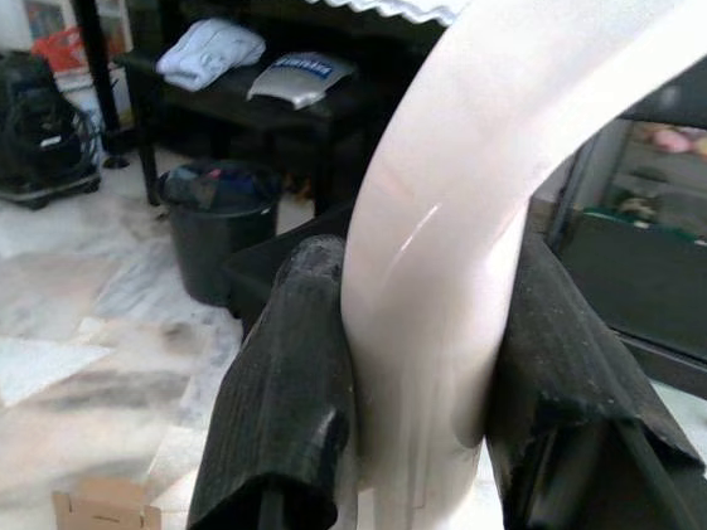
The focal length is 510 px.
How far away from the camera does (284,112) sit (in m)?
1.041

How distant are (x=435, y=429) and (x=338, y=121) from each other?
3.328ft

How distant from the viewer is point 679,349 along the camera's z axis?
58.4 centimetres

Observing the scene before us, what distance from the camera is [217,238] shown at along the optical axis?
1022mm

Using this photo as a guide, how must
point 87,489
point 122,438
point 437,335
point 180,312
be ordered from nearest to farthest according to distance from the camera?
point 437,335, point 87,489, point 122,438, point 180,312

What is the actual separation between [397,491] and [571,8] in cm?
7.4

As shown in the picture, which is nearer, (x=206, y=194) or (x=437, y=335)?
(x=437, y=335)

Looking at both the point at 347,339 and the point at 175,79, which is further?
the point at 175,79

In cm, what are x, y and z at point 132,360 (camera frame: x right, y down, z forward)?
(-43.4, 18.7, 100.5)

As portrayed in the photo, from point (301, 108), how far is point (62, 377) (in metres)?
0.694

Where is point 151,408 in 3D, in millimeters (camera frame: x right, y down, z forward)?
(-364, 258, 922)

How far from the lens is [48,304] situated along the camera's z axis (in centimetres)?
111.9

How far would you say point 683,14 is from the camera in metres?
0.066

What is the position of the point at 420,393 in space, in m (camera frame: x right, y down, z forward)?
(0.009, 0.016, 0.065)

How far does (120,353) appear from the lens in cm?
101.8

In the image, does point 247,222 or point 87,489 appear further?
point 247,222

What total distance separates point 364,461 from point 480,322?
0.030 m

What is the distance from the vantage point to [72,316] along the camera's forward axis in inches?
43.10

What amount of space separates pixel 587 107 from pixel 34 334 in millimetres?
1200

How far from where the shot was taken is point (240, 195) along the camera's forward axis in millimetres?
1062

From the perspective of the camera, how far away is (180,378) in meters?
0.978

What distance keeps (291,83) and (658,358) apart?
0.828 m

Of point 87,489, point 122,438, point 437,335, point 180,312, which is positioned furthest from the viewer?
point 180,312
